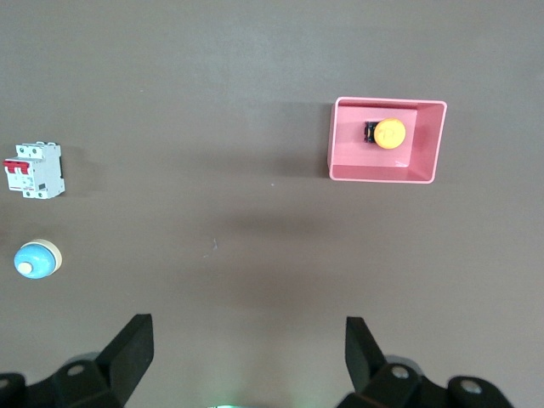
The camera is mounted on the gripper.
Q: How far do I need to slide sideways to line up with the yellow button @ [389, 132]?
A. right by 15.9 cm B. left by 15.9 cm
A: A. right by 15.9 cm
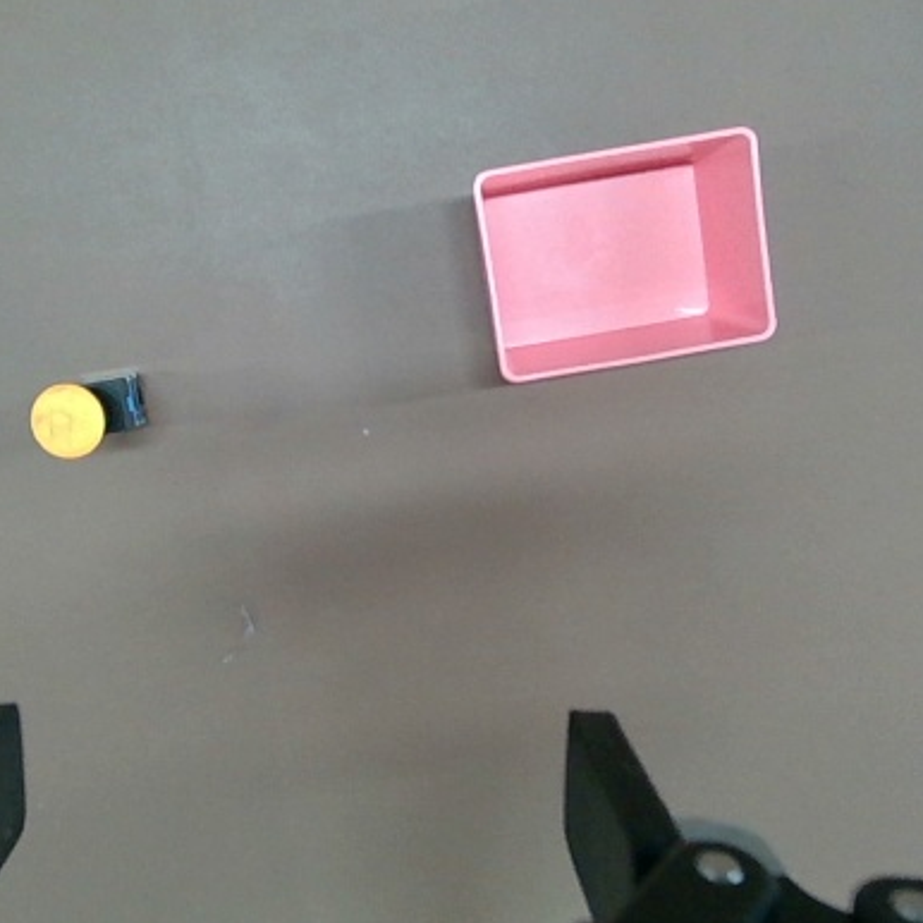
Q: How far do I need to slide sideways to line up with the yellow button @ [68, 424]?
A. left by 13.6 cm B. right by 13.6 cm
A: A. left by 13.6 cm
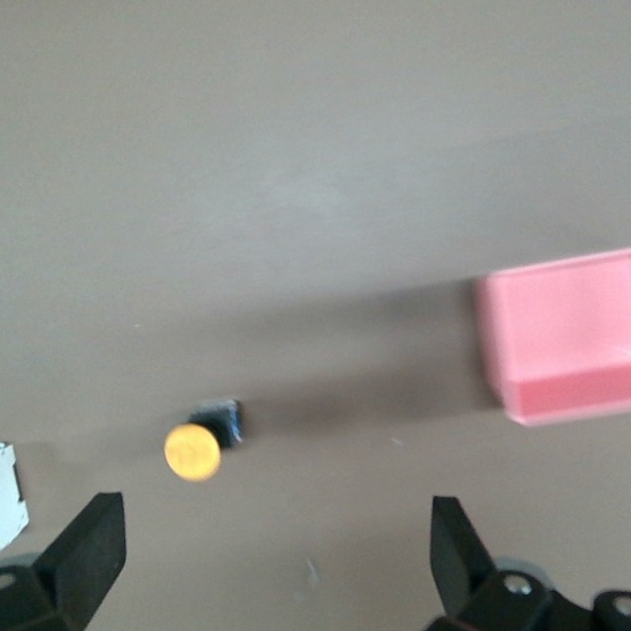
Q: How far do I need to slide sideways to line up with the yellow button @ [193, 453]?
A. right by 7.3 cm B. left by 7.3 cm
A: B. left by 7.3 cm
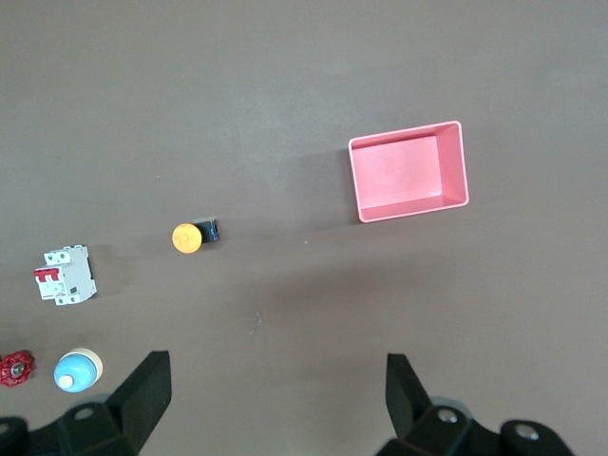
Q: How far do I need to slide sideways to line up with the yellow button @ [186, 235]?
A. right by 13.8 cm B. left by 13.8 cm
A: B. left by 13.8 cm
